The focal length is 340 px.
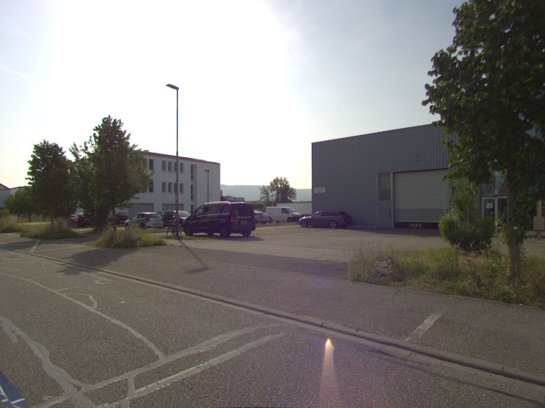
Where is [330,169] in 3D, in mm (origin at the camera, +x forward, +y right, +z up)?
(31556, 5308, 3122)

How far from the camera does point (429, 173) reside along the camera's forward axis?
1039 inches

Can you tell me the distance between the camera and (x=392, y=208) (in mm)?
27790

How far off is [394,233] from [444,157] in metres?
6.61

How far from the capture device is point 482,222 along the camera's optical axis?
9.95m

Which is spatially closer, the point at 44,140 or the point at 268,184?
the point at 44,140

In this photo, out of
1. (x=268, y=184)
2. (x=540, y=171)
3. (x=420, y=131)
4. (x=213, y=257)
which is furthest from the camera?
(x=268, y=184)

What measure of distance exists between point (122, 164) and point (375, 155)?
20.6m

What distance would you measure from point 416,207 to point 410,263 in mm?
20808

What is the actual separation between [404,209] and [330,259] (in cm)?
1977

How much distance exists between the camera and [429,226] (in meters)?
29.6

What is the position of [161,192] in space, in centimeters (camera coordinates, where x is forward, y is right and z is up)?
(4865, -1612, 160)

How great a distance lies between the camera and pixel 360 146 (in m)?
29.7

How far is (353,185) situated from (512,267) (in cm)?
2442

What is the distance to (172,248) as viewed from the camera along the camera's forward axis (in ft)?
45.2

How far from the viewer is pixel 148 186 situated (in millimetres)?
24820

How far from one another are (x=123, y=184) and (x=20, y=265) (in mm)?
6822

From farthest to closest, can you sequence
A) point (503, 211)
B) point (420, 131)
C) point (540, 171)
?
point (420, 131)
point (503, 211)
point (540, 171)

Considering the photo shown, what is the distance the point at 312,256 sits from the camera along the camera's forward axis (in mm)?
10649

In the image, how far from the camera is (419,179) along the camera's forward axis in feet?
88.1

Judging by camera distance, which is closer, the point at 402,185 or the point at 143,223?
the point at 143,223

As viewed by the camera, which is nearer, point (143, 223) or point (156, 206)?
point (143, 223)

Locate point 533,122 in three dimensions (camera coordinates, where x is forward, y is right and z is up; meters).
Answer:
(5.82, 4.35, 1.31)
